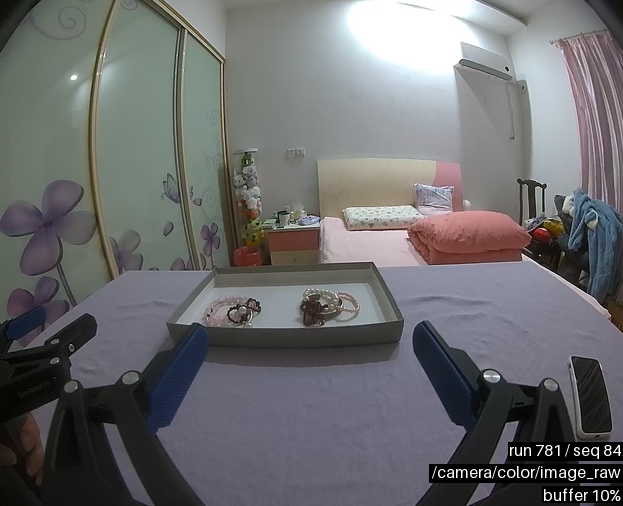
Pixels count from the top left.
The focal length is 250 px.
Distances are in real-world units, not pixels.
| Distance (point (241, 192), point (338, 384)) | 2.13 m |
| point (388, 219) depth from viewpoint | 1.88 m |
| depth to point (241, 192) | 2.14 m |
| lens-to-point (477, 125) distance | 1.98 m |
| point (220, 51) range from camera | 1.72 m |
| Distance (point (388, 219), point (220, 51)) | 2.29 m |
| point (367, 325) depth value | 0.28 m |
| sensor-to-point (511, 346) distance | 0.24 m |
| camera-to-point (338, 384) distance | 0.24 m |
